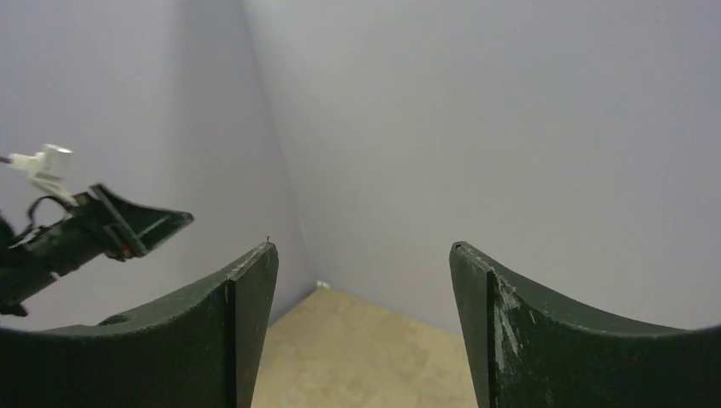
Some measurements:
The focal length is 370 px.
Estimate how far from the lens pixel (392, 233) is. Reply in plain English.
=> The distance from the camera to pixel (392, 233) comes out to 894 mm.
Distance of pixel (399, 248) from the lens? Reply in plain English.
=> The range from the camera to pixel (399, 248) is 899 mm.
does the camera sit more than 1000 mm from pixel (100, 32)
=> no
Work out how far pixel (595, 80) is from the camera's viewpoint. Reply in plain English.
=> Pixel (595, 80) is at a depth of 506 mm.
